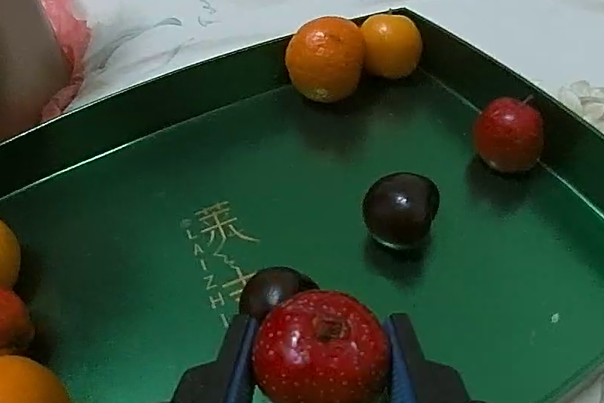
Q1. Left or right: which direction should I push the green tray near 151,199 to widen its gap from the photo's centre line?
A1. Left

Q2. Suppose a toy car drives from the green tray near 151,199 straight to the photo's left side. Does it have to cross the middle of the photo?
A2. No

